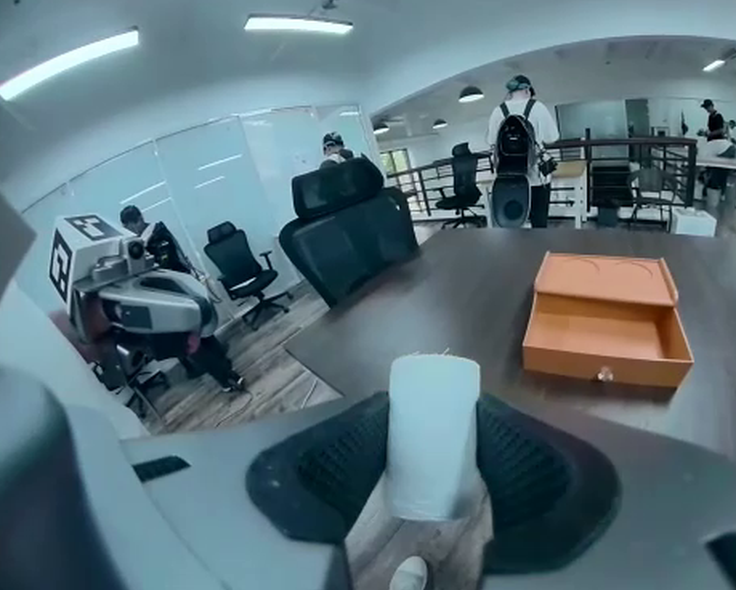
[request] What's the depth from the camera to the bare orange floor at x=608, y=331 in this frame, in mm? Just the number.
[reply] 280
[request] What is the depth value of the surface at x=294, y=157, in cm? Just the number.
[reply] 326.2
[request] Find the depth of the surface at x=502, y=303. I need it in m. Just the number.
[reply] 0.471
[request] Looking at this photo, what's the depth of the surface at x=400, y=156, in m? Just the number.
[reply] 4.498
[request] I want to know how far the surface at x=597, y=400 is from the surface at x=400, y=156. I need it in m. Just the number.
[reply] 5.225
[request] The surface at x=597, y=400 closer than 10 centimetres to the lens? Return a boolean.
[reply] false
